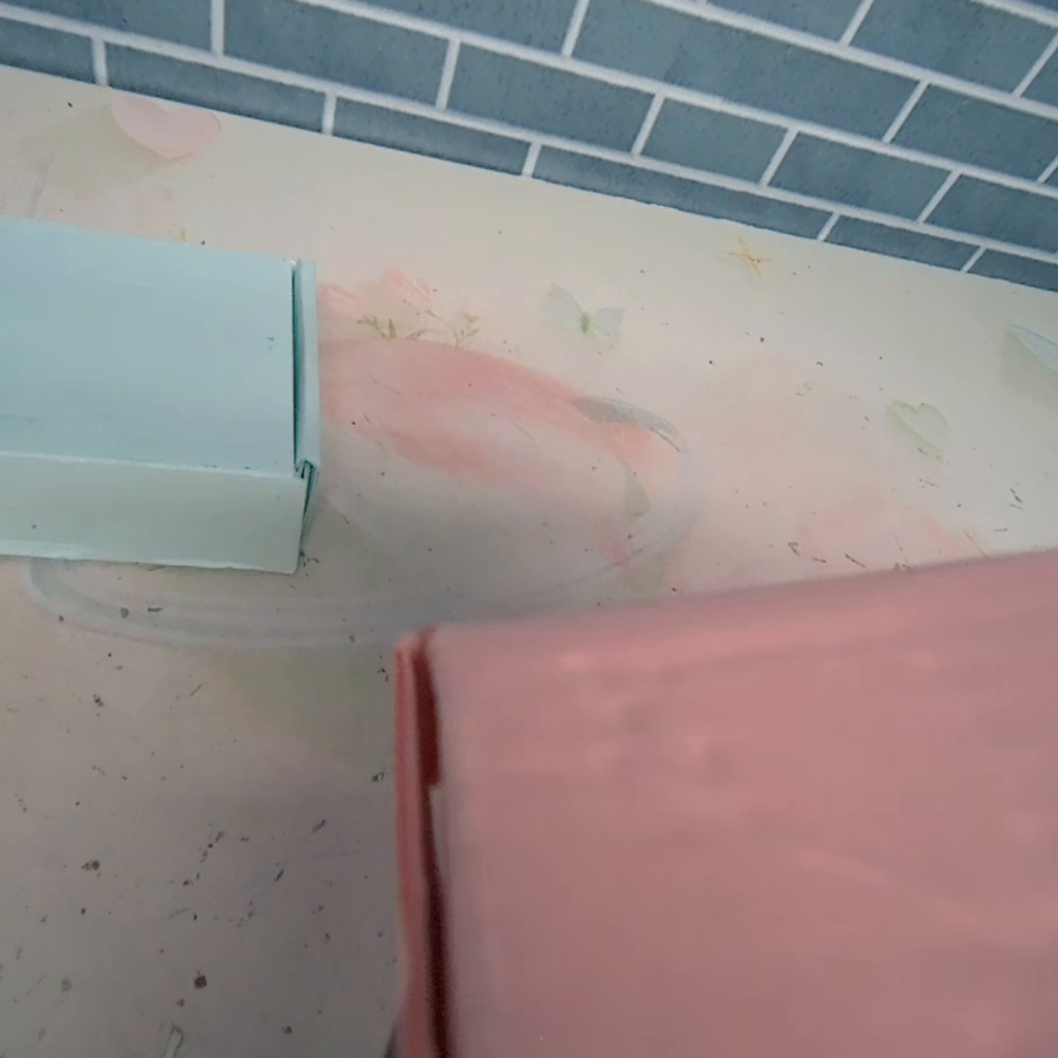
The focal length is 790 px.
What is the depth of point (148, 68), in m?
0.438
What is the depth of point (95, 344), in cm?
25.7
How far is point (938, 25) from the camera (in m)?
0.451
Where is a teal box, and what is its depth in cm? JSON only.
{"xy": [22, 387], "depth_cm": 24.1}
